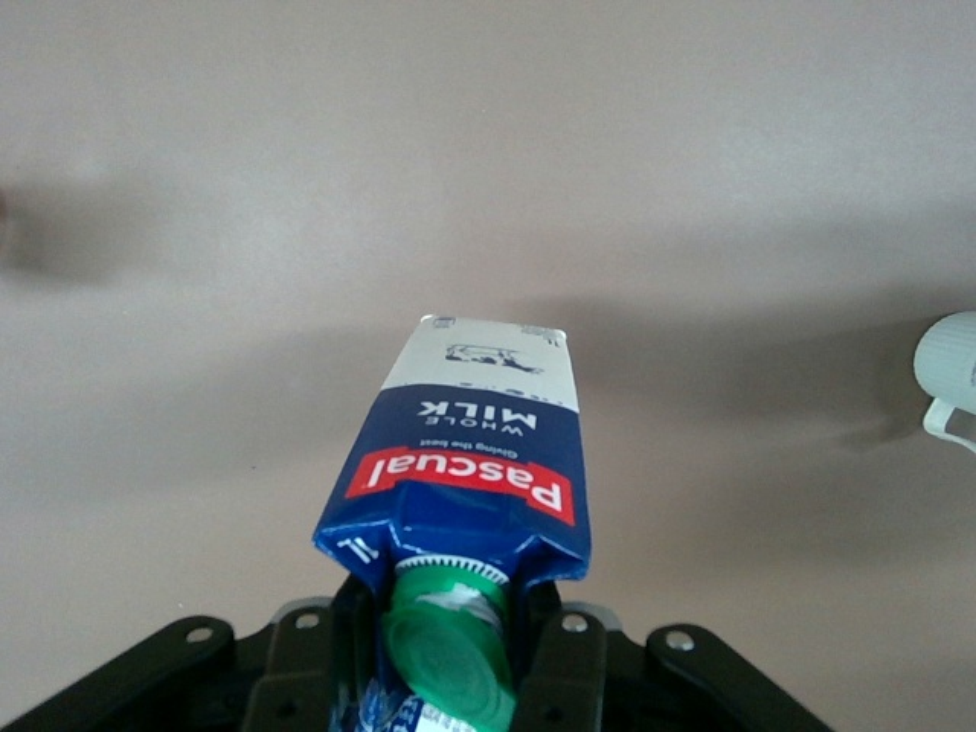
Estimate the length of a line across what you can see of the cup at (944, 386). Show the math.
Physical span: about 9.7 cm
Edge pixels: (944, 317), (944, 438)
Span in the image = 438 - 317 = 121 px
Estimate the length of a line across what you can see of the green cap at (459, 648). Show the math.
Physical span: about 2.6 cm
Edge pixels: (390, 656), (502, 644)
Span in the image = sqrt((502 - 390)^2 + (656 - 644)^2) = 113 px
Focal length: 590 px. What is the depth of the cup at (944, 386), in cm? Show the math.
Depth = focal length * physical span / span in the image = 590 * 9.7 / 121 = 47.3 cm
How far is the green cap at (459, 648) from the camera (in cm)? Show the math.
Depth = focal length * physical span / span in the image = 590 * 2.6 / 113 = 13.6 cm
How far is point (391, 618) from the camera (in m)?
0.13
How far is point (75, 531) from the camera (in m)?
0.51
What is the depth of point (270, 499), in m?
0.51
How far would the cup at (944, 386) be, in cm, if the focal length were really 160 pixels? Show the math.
Depth = focal length * physical span / span in the image = 160 * 9.7 / 121 = 12.8 cm
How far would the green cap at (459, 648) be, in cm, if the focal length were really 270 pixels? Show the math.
Depth = focal length * physical span / span in the image = 270 * 2.6 / 113 = 6.2 cm
